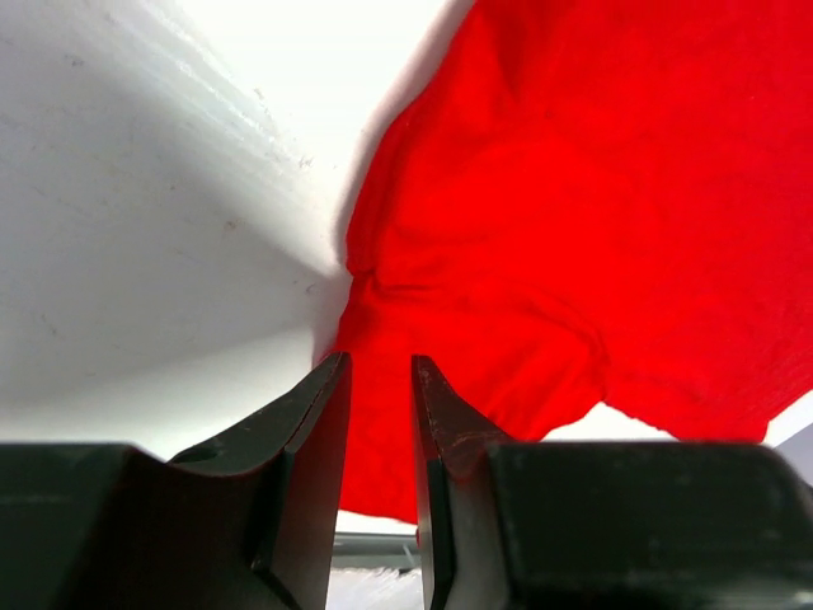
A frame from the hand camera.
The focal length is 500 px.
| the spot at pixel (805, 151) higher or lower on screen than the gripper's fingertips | Higher. |
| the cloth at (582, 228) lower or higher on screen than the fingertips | Higher. |
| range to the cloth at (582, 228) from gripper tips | 9.5 cm. |
